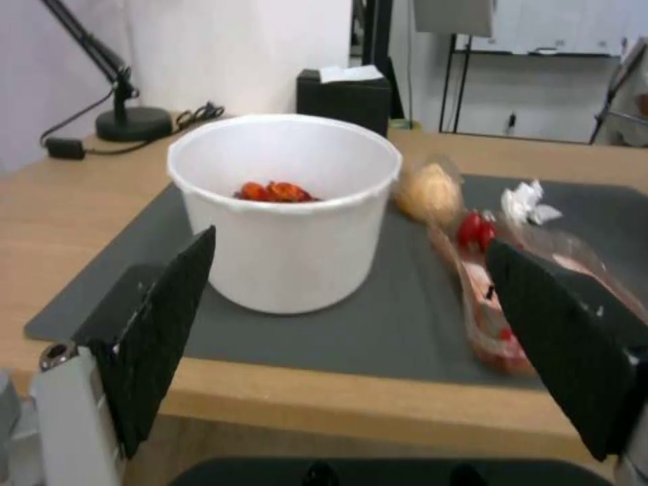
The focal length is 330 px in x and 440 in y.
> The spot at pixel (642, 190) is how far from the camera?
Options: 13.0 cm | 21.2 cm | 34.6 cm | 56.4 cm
56.4 cm
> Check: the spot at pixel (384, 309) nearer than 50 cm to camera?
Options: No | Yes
Yes
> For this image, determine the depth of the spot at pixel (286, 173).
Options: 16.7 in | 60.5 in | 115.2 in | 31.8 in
16.7 in
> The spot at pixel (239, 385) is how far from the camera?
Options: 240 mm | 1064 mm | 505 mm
240 mm
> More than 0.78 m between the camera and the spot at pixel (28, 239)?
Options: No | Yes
No
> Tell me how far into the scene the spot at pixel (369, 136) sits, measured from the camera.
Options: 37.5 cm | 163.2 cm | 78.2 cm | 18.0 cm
37.5 cm
